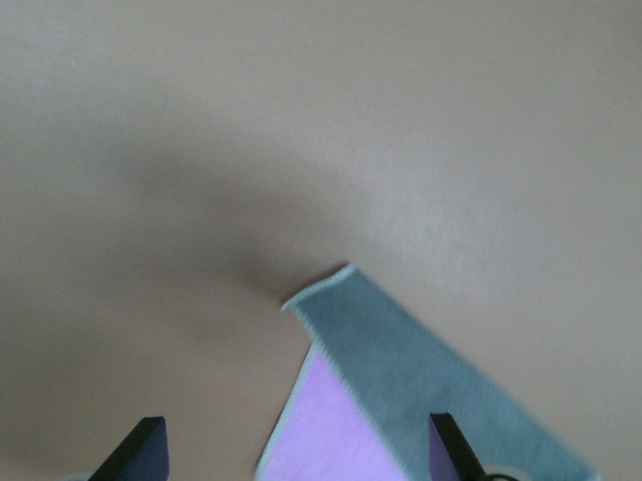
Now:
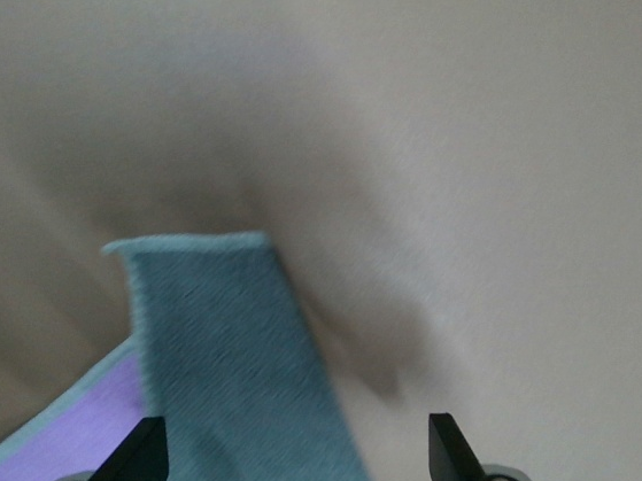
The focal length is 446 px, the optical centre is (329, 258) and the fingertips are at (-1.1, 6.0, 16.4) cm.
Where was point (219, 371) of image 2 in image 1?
[362, 340]
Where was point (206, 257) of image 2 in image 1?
[331, 289]
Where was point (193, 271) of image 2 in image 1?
[327, 298]
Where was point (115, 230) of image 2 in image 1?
[282, 297]
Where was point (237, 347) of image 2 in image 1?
[365, 325]
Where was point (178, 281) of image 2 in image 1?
[322, 306]
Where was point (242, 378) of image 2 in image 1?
[375, 339]
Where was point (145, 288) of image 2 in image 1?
[308, 317]
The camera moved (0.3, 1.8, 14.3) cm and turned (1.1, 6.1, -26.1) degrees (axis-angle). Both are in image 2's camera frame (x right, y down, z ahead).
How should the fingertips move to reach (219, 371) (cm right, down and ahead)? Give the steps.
In image 1: (362, 340)
Lens distortion: small
With the camera's turn undone = (362, 340) rotated by (-1.1, -6.1, 26.1) degrees = (275, 344)
Shift in x = 275 - 219 = 56 px
Pixels from centre = 275 - 329 = -54 px
Depth = (focal length * move right - pixels from centre * move ahead) / shift = (446 * 0.3 - (-54) * 14.3) / 56 = (133.8 - (-772.2)) / 56 = 906 / 56 = 16.2 cm
Right of the camera = (x - centre x) * depth / focal length = (219 - 329) * 16.2 / 446 = -4.0 cm
Down from the camera = (y - centre y) * depth / focal length = (371 - 258) * 16.2 / 446 = 4.1 cm
Offset = (right, down, depth) - fingertips = (-4.0, 4.1, 16.2) - (-1.1, 6.0, 16.4) = (-2.9, -1.9, -0.2) cm
Between the fingers? no
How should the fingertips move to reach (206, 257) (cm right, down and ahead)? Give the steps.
In image 1: (331, 289)
Lens distortion: small
With the camera's turn undone = (331, 289) rotated by (-1.1, -6.1, 26.1) degrees = (269, 285)
Shift in x = 269 - 206 = 63 px
Pixels from centre = 269 - 329 = -60 px
Depth = (focal length * move right - pixels from centre * move ahead) / shift = (446 * 0.3 - (-60) * 14.3) / 63 = (133.8 - (-858)) / 63 = 991.8 / 63 = 15.7 cm
Right of the camera = (x - centre x) * depth / focal length = (206 - 329) * 15.7 / 446 = -4.3 cm
Down from the camera = (y - centre y) * depth / focal length = (257 - 258) * 15.7 / 446 = 0.0 cm
Offset = (right, down, depth) - fingertips = (-4.3, 0.0, 15.7) - (-1.1, 6.0, 16.4) = (-3.2, -6.0, -0.7) cm
Between the fingers? no
